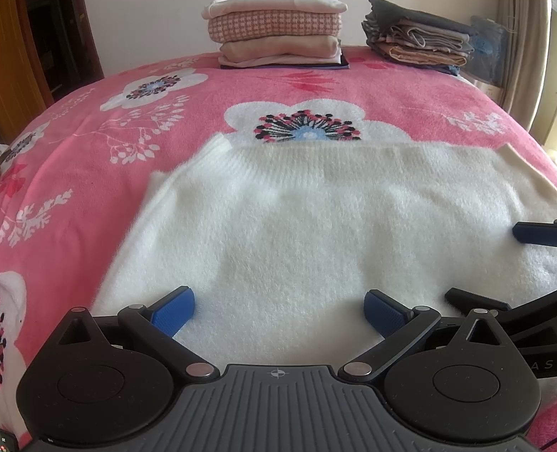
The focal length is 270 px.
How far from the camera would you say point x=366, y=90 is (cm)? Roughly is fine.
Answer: 40 centimeters.
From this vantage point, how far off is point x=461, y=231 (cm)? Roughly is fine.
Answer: 16 centimeters.
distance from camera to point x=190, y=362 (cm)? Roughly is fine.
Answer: 6 centimeters.
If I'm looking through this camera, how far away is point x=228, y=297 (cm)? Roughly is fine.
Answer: 14 centimeters.
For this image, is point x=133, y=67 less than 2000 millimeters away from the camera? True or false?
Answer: True.
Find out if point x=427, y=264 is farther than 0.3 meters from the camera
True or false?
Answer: False.
